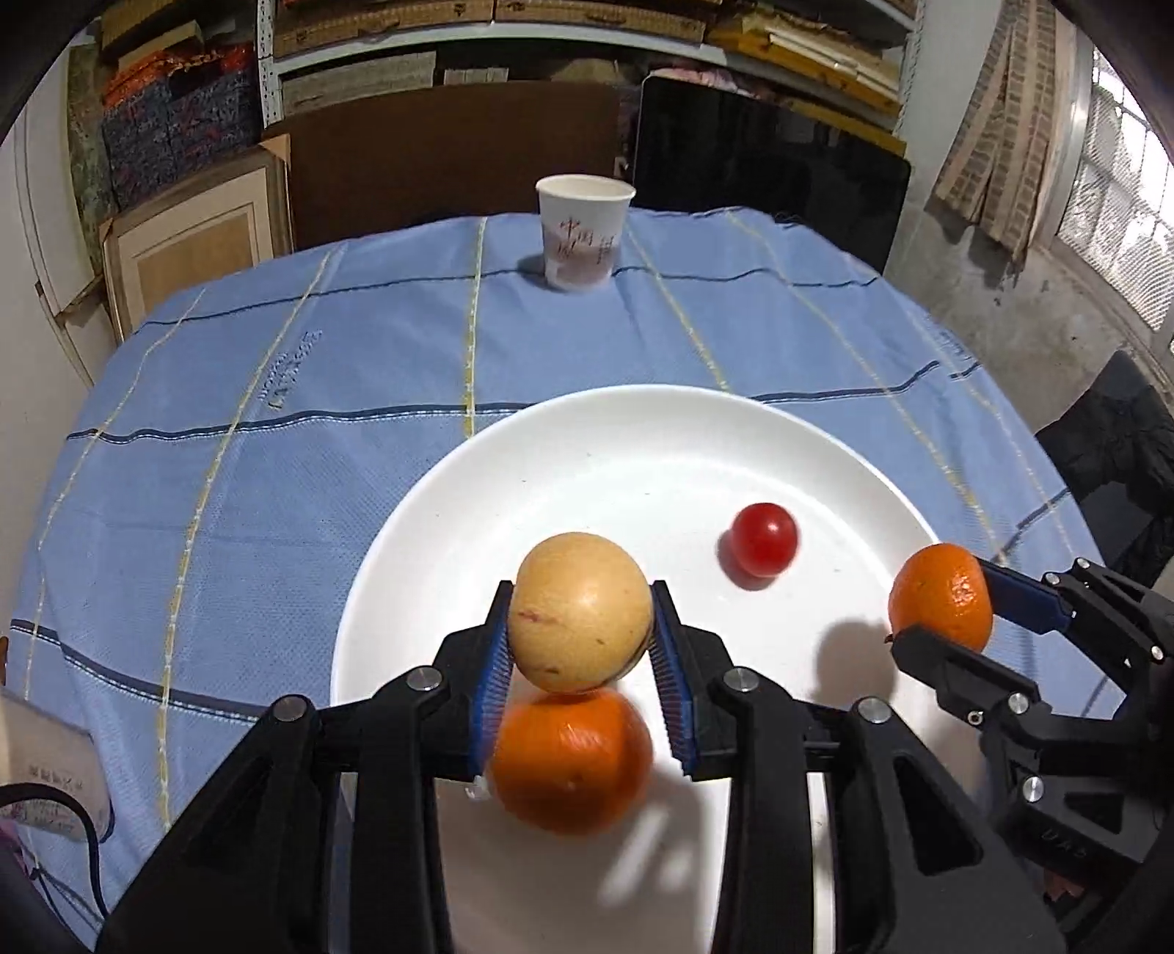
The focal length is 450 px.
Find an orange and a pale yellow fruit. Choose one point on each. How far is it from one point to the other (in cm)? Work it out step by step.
Orange: at (939, 588), depth ≈ 10.5 cm
Pale yellow fruit: at (580, 607), depth ≈ 9.4 cm
Difference in the image plane ≈ 11.2 cm
Depth difference = 10.5 - 9.4 = 1.1 cm
Straight-line distance = sqrt(difference in the image plane^2 + depth difference^2) = sqrt(11.2^2 + 1.1^2) = 11.3 cm
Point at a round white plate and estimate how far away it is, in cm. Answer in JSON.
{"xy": [654, 468], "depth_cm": 20.3}
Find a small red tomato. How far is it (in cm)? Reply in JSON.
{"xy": [764, 534], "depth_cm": 16.7}
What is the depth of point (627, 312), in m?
0.320
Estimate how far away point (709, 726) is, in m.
0.069
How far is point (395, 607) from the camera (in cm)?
13.8
